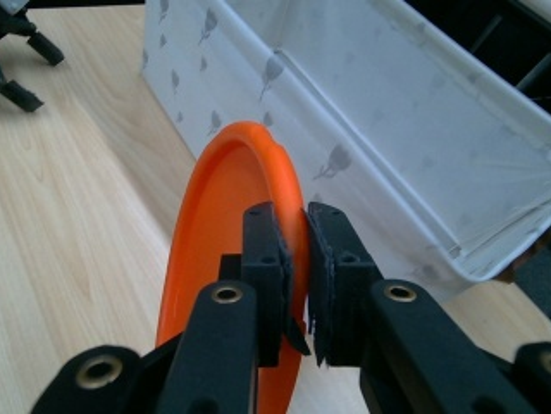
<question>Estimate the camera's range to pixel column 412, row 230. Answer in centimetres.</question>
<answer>24.0 cm</answer>
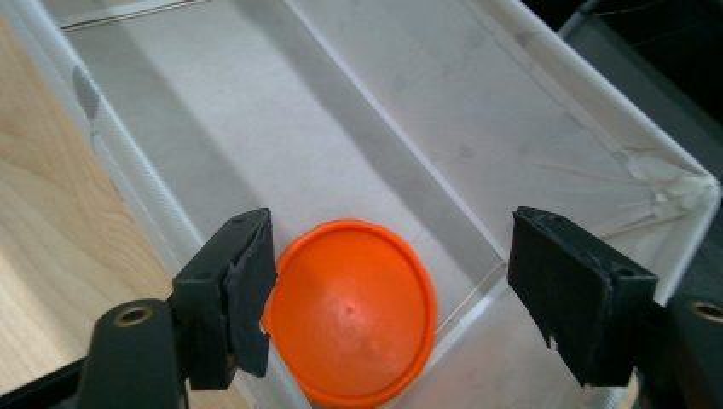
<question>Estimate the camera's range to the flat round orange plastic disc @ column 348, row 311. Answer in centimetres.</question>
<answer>30.9 cm</answer>
